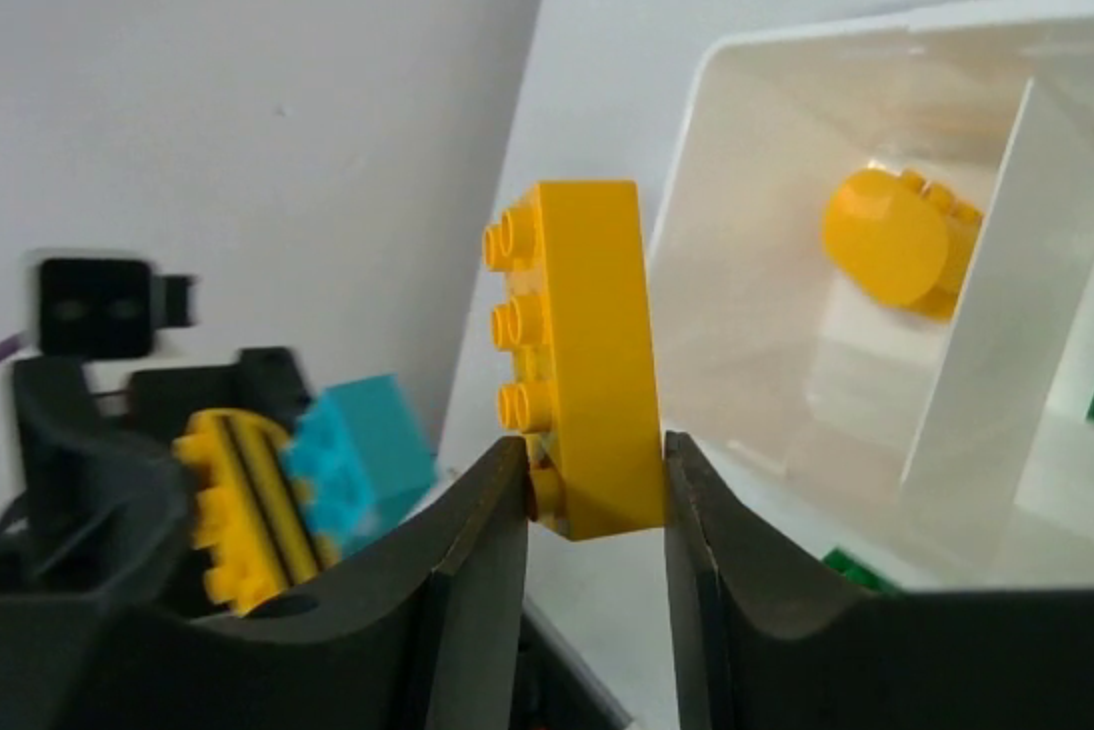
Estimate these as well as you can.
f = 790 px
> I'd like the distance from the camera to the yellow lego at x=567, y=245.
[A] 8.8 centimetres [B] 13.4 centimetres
B
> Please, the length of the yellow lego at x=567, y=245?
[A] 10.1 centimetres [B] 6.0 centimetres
B
